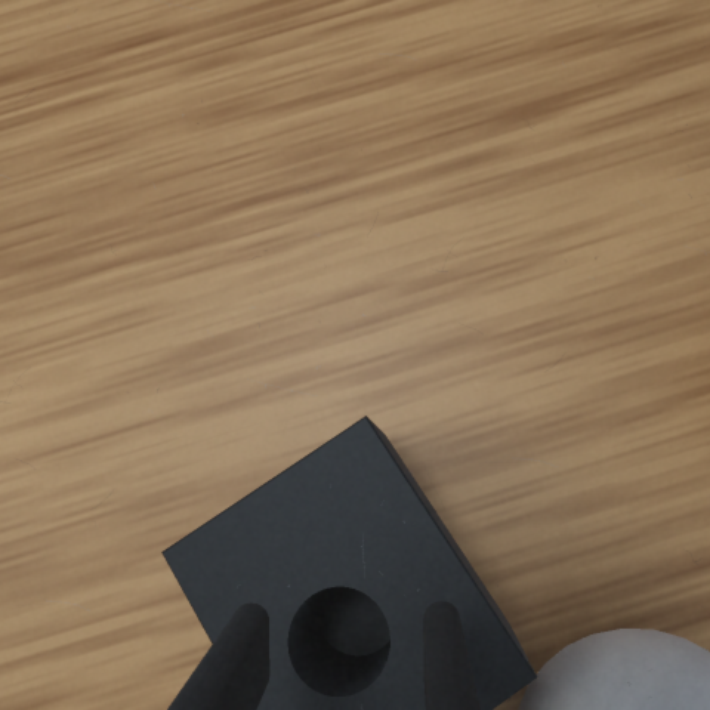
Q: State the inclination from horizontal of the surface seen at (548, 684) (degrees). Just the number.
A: 82
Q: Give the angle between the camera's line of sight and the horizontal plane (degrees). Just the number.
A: 76
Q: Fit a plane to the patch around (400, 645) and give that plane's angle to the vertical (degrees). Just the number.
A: 90
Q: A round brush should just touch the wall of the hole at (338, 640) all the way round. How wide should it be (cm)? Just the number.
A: 2.2
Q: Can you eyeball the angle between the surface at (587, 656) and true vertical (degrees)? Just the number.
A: 11
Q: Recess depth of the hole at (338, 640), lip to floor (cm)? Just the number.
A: 3.4
